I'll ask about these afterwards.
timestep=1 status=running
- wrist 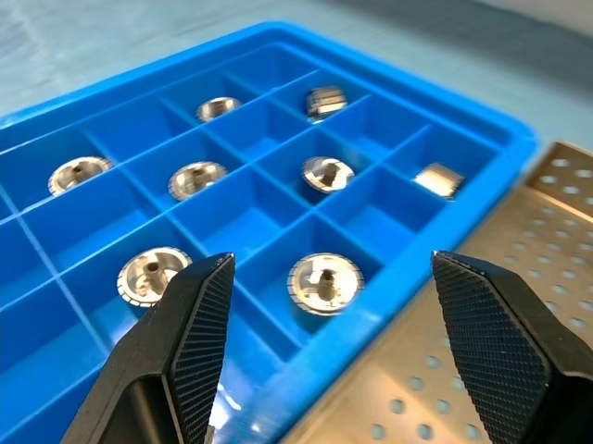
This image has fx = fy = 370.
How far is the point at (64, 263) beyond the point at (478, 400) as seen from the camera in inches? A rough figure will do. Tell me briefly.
Around 5 inches, I think.
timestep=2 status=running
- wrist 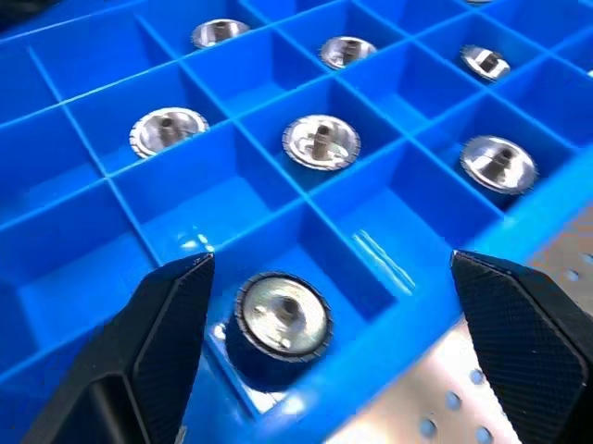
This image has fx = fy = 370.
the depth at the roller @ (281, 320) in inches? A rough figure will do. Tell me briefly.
Around 5 inches.
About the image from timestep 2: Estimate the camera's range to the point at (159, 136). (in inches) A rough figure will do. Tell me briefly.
Depth: 7 inches.
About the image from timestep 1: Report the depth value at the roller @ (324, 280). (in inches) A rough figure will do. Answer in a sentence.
Its depth is about 7 inches.
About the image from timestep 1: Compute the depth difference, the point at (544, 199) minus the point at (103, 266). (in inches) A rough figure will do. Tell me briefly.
Roughly 3 inches farther from the camera.
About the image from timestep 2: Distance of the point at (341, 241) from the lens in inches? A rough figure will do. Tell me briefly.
Depth: 5 inches.
